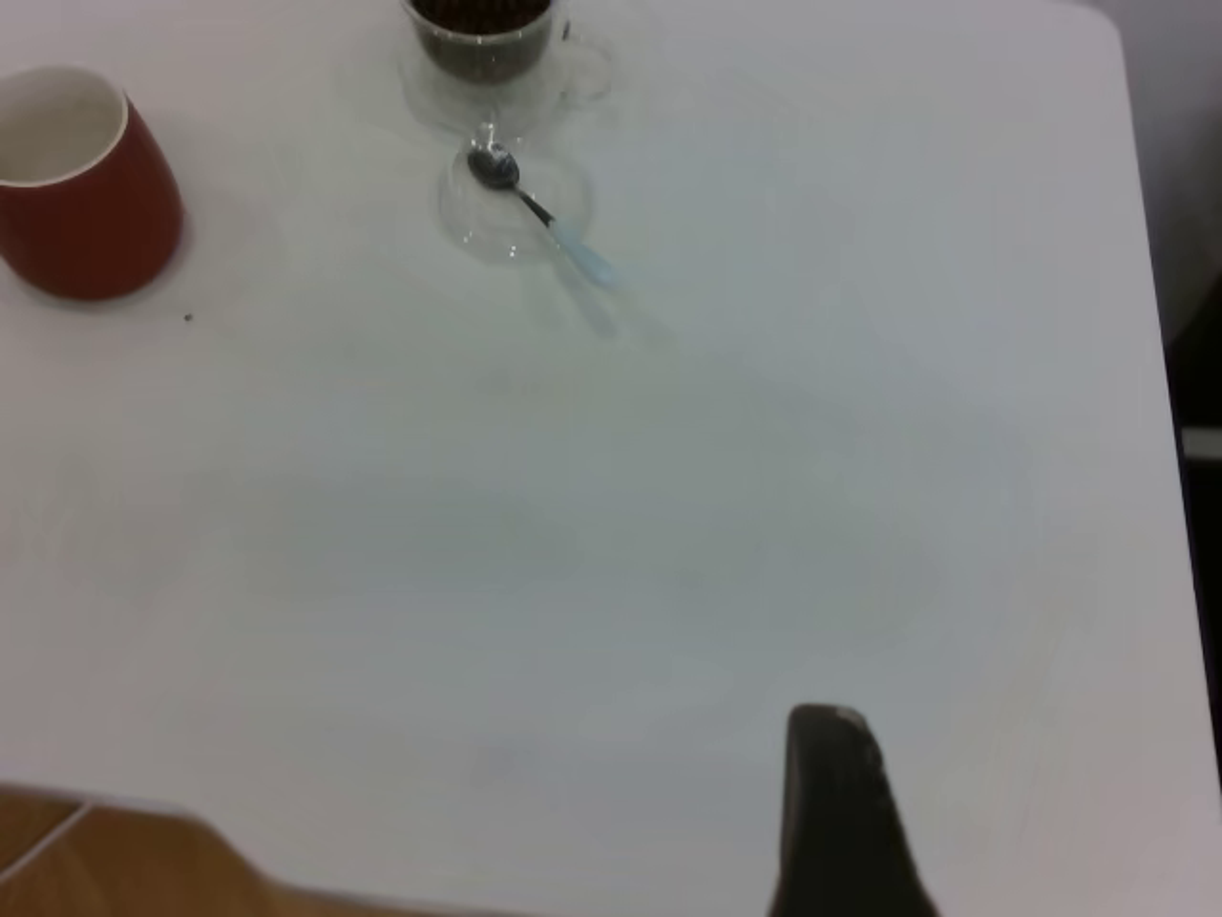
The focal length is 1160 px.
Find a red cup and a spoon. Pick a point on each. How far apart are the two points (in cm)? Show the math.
Red cup: pixel (90, 205), depth ≈ 54.4 cm
Spoon: pixel (489, 161), depth ≈ 65.5 cm
Gap in the image plane ≈ 18.1 cm
Depth gap = 65.5 - 54.4 = 11.1 cm
Straight-line distance = √(gap in the image plane² + depth gap²) = √(18.1² + 11.1²) = 21.2 cm
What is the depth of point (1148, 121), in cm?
83.2
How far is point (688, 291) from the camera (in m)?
0.624
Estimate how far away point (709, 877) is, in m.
0.485
